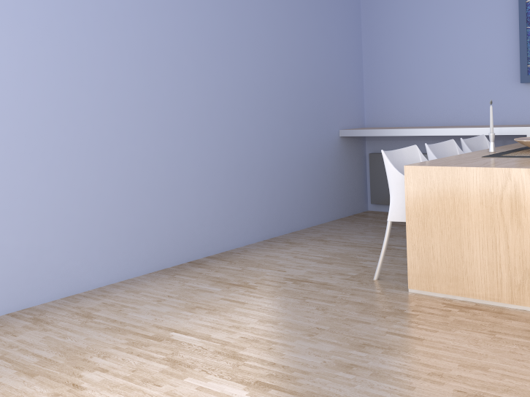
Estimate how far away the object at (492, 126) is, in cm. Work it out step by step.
Edge pixels: (492, 101), (492, 152)
Actual size ~ 34.0 cm
Size in the image = 152 - 101 = 51 px
Focal length ~ 650 px
Depth = focal length * actual size / size in the image = 650 * 34.0 / 51 = 433.3 cm
